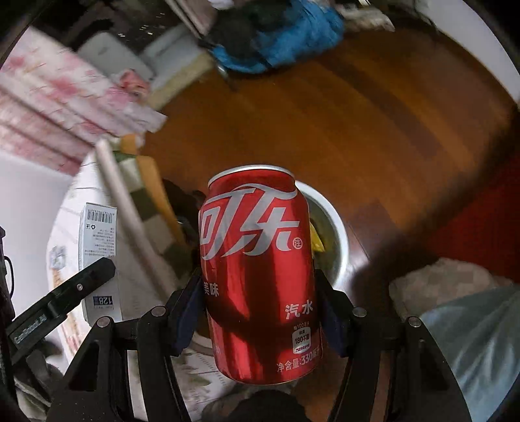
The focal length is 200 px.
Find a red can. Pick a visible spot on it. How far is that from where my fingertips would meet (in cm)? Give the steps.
Where the fingertips would meet: pixel (260, 275), depth ≈ 12.9 cm
Red can: pixel (253, 217), depth ≈ 8.9 cm
Forward = object depth - fingertip depth = 8.9 - 12.9 = -4.0 cm
Right of the fingertips ≈ -0.4 cm
Down from the fingertips ≈ -3.8 cm
Total distance = √(forward² + right² + down²) = √((-4.0)² + (-0.4)² + (-3.8)²) = 5.5 cm
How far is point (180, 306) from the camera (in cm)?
7.8
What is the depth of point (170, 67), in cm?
109.9
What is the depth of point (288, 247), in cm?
8.8
